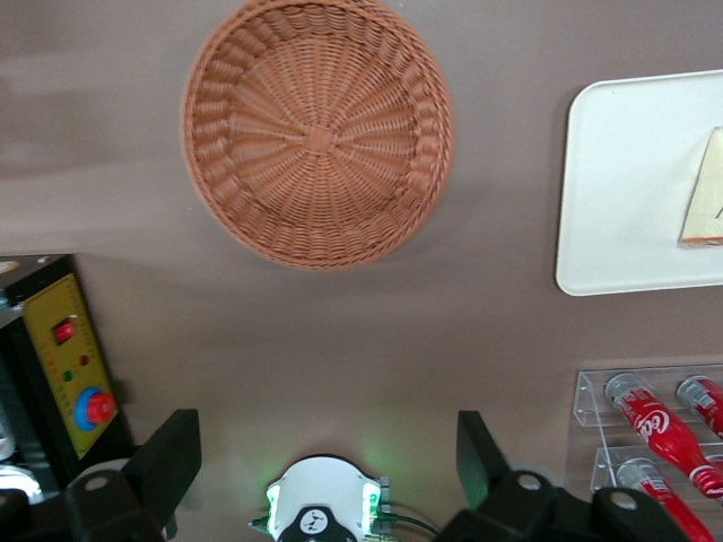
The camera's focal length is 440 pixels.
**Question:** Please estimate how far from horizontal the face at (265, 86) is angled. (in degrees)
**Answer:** 1

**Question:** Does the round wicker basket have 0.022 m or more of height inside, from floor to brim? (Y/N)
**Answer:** Y

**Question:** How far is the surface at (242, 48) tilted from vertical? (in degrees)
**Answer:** 33

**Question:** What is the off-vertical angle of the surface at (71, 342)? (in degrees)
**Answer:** 0

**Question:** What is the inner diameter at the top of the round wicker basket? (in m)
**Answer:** 0.275

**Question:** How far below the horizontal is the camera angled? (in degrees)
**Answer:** 68

